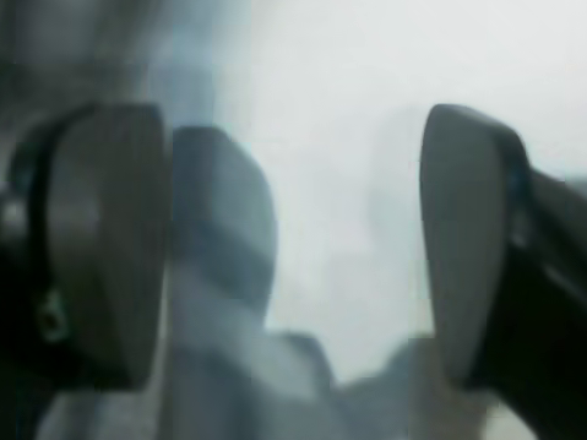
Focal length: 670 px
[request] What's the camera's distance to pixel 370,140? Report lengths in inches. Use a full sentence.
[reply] From the lens, pixel 370,140 is about 5.2 inches away.
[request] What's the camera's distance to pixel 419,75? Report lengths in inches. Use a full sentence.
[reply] From the lens, pixel 419,75 is about 4.9 inches away.
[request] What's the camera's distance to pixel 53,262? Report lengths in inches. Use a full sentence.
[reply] From the lens, pixel 53,262 is about 3.3 inches away.
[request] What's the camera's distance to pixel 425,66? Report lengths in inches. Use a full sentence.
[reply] From the lens, pixel 425,66 is about 4.9 inches away.
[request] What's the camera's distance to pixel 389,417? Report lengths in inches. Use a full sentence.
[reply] From the lens, pixel 389,417 is about 5.5 inches away.
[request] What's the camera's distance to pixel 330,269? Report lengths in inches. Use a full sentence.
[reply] From the lens, pixel 330,269 is about 5.5 inches away.
